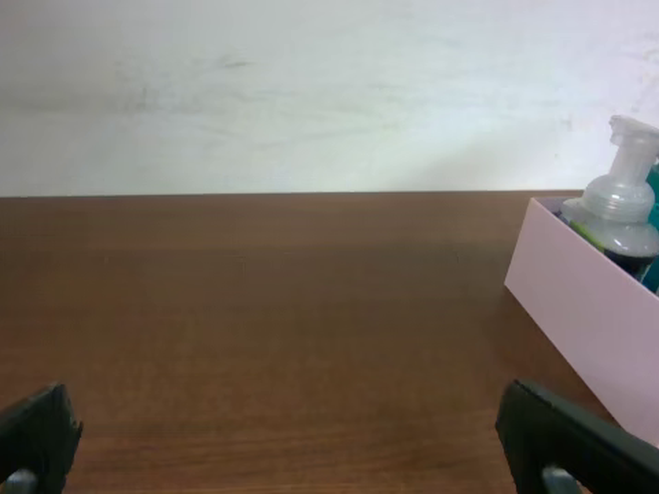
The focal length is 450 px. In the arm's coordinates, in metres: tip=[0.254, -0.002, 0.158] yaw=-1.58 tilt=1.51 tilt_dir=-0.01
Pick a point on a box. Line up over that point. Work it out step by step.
Box: pixel (650, 362)
Spot straight below the gripper: below the picture
Error right in the picture ≈ 0.223 m
Error up in the picture ≈ 0.135 m
Picture right, in the arm's axes = (cos(yaw), sin(yaw)) = (cos(-1.58), sin(-1.58)) = (-0.009, -1.000)
Picture up, in the arm's axes = (-sin(yaw), cos(yaw)) = (1.000, -0.009)
Move = error right × picture right + error up × picture up = 0.223 × (-0.009, -1.000) + 0.135 × (1.000, -0.009) = (0.133, -0.224) m
Target = tip + move = (0.254, -0.002) + (0.133, -0.224) = (0.387, -0.226) m
Length of the move = √(0.133² + (-0.224)²) = 0.261 m
Lined up already (within 0.02 m)? 0.261 ≥ 0.02, so no
